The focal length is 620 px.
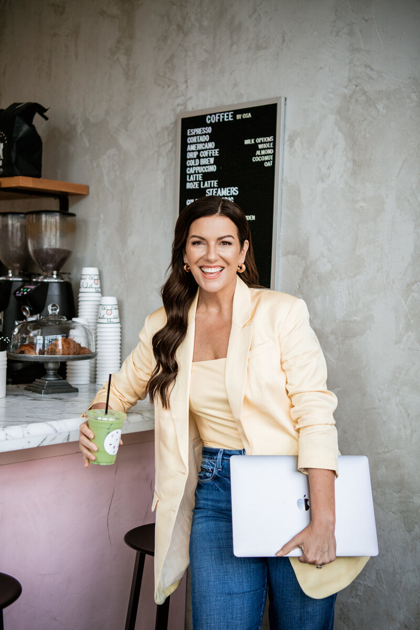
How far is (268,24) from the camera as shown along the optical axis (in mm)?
2352

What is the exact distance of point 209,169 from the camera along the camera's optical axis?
8.36 feet

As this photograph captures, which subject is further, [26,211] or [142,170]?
[26,211]

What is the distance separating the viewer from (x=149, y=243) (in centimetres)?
280

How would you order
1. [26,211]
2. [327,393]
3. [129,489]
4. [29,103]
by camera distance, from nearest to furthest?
[327,393], [129,489], [29,103], [26,211]

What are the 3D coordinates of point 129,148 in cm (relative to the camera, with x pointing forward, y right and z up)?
(287, -37, 77)

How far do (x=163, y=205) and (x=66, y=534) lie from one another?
1.41 m

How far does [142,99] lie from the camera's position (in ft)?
9.21

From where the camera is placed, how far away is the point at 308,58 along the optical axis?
2234mm

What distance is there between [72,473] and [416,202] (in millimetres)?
1490

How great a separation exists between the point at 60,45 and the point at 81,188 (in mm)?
781

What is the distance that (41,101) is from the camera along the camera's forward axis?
10.8 feet

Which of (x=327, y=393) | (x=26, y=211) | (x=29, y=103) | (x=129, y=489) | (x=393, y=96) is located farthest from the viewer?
(x=26, y=211)

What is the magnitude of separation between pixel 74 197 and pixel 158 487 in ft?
5.89

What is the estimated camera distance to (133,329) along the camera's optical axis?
2.86 meters

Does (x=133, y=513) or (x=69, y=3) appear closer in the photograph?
(x=133, y=513)

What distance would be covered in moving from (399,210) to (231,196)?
2.34 feet

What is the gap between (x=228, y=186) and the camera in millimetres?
2482

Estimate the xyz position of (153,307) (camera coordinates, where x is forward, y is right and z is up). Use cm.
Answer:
(279, -25, 3)

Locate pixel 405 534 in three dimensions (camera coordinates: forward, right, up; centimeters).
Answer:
(200, 63, -71)

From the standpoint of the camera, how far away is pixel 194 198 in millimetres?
2609

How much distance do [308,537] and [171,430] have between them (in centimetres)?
49

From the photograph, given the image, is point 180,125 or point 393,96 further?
point 180,125
